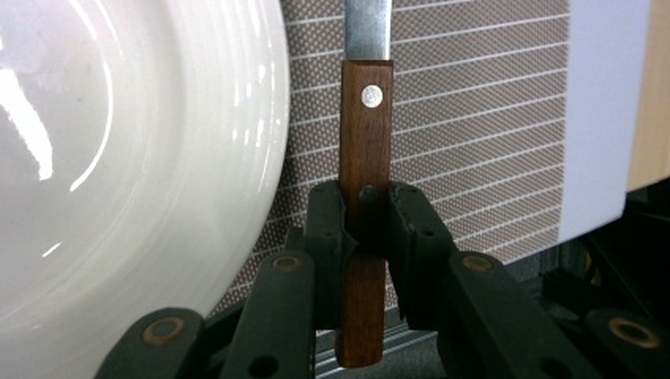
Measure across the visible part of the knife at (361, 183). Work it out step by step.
True span ≈ 1.3 cm
Endpoints: (340, 183), (387, 184)
Span in the image = √((387 - 340)² + (184 - 183)²) = 47 px
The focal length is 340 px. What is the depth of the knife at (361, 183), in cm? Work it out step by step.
Depth = focal length × true span / span in the image = 340 × 1.3 / 47 = 9.4 cm
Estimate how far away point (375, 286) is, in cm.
10.0
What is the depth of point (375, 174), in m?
0.093
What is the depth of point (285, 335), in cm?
5.2
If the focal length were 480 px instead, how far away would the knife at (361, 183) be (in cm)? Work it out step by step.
Depth = focal length × true span / span in the image = 480 × 1.3 / 47 = 13.3 cm
